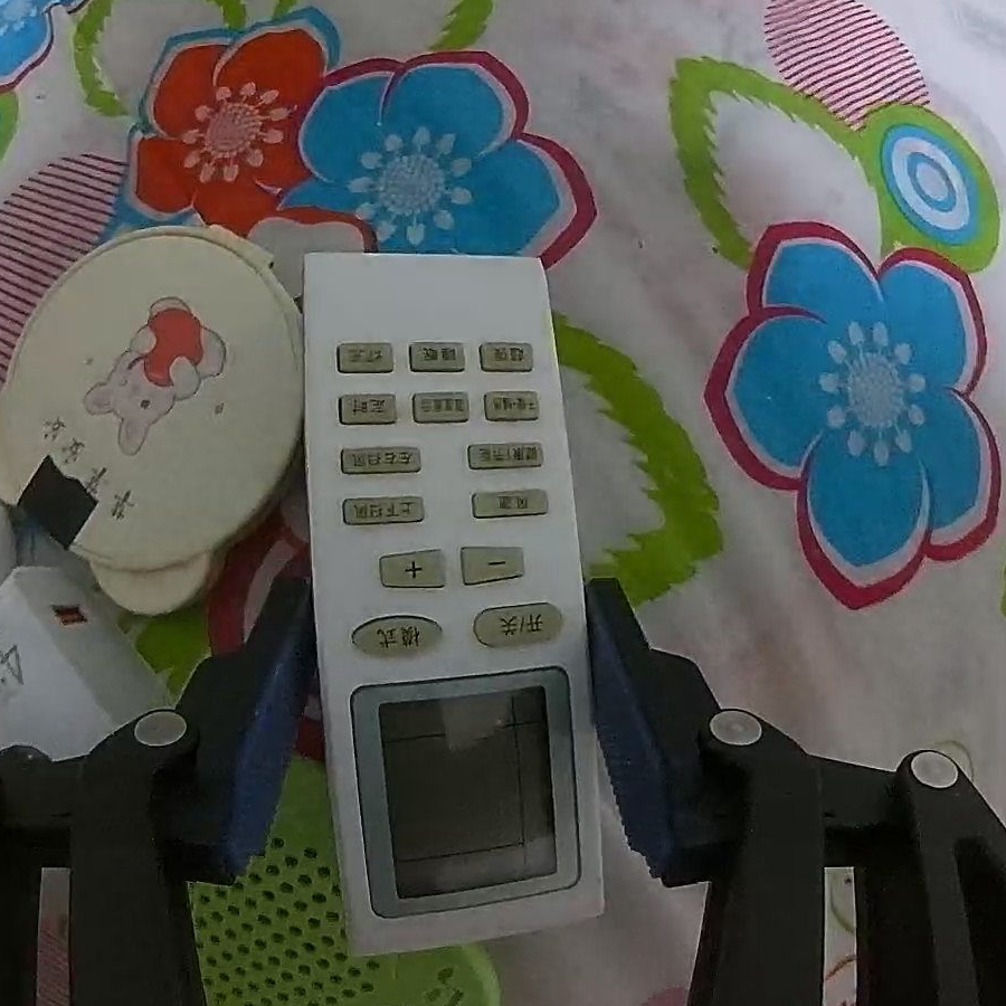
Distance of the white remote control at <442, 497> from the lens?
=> 10.8 cm
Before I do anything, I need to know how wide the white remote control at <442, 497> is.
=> 4.2 cm
